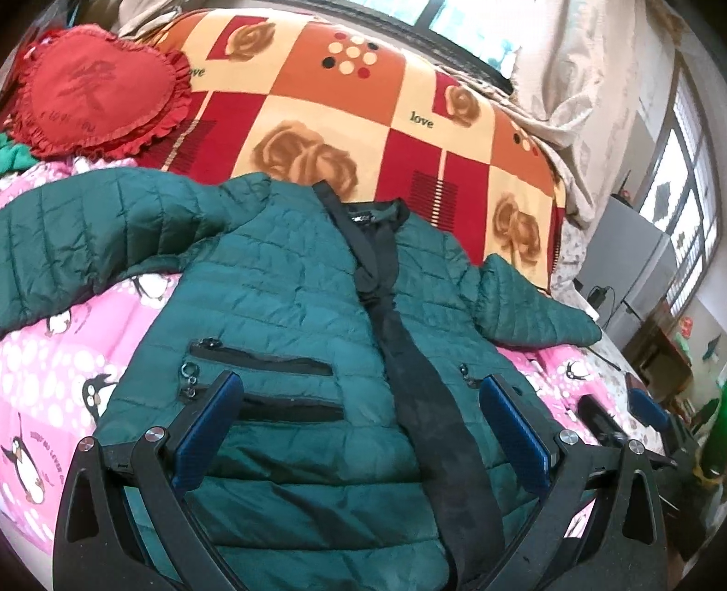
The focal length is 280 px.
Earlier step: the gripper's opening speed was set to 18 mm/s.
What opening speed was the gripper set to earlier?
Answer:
18 mm/s
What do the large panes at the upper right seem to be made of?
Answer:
Glass
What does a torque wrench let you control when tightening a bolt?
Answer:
How much torque is applied
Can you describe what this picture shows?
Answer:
A robot gripper's two fingers reach toward a dark green quilted jacket spread out on a bed with a pink penguin-print cover and a red and orange rose-patterned piece behind it.
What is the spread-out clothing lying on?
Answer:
A bed with a pink penguin-patterned cover
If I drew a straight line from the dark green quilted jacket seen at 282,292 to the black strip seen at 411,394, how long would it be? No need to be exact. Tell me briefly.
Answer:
Close to 162 mm.
